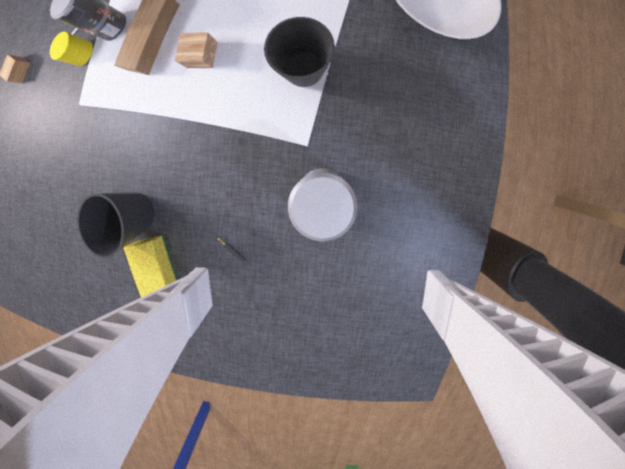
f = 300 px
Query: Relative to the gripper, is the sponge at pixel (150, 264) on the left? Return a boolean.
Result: true
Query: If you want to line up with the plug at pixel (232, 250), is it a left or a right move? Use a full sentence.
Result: Relative to my fingers, the plug at pixel (232, 250) is on my left.
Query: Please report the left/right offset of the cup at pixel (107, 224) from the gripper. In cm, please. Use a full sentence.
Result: Centering the tool tip on the cup at pixel (107, 224) calls for a sideways translation of 30.8cm left.
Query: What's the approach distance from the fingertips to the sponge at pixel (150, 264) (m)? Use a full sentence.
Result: Moving straight along its axis, the tool tip reaches the level of the sponge at pixel (150, 264) after 0.249m.
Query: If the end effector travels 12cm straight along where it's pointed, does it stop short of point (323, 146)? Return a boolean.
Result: true
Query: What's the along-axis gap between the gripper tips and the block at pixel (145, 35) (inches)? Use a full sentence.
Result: In the pointing direction, the distance still to close between the jaws and the block at pixel (145, 35) is 9.7in.
